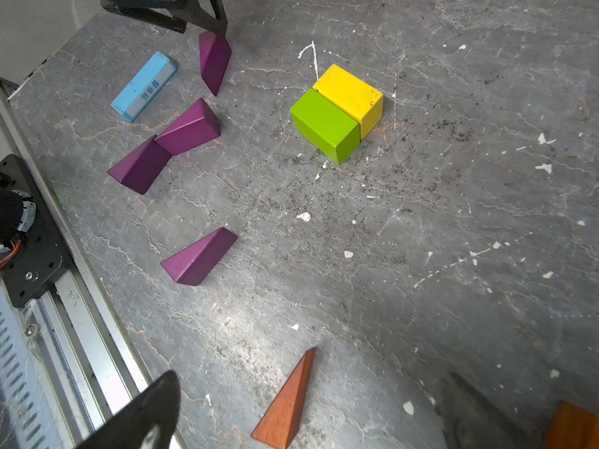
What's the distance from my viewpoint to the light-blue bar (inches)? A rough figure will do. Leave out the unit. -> 12
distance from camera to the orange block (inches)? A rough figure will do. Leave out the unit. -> 5
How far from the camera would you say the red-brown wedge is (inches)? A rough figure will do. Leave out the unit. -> 7
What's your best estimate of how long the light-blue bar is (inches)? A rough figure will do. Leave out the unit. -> 3
